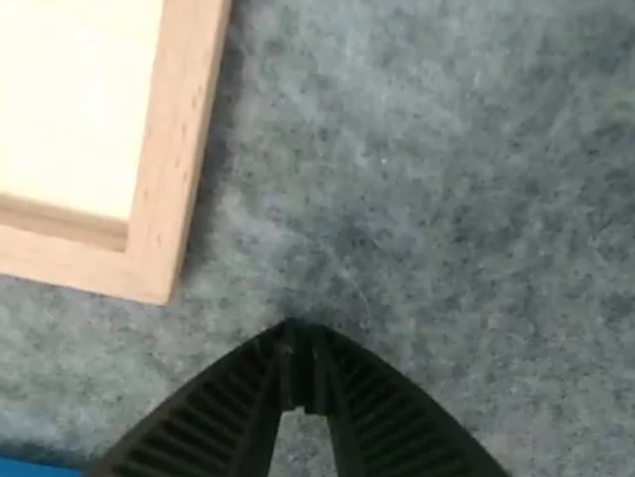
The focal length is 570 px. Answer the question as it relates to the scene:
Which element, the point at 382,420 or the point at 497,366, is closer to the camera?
the point at 382,420

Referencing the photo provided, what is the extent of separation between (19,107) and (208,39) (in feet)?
0.124

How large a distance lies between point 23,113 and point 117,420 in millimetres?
65

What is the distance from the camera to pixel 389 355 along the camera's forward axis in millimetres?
119

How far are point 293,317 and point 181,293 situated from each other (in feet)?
0.075

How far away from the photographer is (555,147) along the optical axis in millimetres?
105

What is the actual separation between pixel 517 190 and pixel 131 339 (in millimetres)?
83

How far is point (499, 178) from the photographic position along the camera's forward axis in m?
0.107

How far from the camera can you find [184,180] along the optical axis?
0.331 ft

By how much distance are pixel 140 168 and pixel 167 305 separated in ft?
0.098

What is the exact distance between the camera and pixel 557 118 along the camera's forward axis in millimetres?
104

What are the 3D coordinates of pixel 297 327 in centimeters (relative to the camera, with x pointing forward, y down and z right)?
(11.4, 1.8, -0.4)

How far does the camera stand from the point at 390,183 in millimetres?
108

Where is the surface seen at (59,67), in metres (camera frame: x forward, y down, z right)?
(0.103, -0.030, -0.045)

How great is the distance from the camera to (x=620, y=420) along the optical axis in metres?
0.123

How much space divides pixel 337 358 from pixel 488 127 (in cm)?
5.2

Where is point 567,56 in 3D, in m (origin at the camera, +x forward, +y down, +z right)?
(0.101, -0.033, 0.045)

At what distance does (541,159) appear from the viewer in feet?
0.348

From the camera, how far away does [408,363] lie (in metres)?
0.119

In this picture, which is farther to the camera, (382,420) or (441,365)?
(441,365)
